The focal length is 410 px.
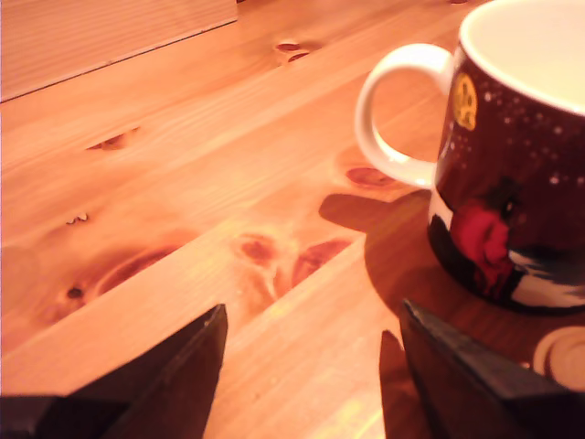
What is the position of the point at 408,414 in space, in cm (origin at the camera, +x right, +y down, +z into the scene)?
(3.3, 5.6, 12.0)

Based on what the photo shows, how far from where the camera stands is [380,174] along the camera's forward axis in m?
0.195

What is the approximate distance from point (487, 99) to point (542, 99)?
1.4 centimetres

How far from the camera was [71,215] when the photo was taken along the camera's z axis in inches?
7.13

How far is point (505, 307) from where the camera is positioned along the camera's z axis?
0.466ft

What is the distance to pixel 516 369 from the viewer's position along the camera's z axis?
0.083 metres

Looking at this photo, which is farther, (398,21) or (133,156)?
(398,21)

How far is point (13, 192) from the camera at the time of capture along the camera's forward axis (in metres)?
0.193

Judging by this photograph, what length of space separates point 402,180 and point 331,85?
0.389ft

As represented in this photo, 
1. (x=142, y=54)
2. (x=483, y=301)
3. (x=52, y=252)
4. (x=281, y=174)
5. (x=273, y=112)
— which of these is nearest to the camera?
(x=483, y=301)

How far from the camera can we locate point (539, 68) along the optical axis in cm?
14.3

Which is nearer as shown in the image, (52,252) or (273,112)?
(52,252)

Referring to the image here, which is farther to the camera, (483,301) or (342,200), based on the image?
(342,200)

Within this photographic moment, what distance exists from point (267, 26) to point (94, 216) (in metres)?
0.214

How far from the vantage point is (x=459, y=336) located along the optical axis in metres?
0.099

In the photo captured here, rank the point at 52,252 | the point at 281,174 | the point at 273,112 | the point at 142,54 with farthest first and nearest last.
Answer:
the point at 142,54 → the point at 273,112 → the point at 281,174 → the point at 52,252

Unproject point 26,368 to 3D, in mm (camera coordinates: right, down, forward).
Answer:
(-86, 47, 133)

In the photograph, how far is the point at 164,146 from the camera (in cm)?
21.5

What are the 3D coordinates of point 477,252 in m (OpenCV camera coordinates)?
(0.059, 0.010, 0.133)

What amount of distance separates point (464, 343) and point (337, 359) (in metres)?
0.048

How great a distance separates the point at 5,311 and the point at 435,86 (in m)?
0.242

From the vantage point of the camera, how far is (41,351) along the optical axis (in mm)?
137

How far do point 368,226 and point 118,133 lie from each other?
145 mm
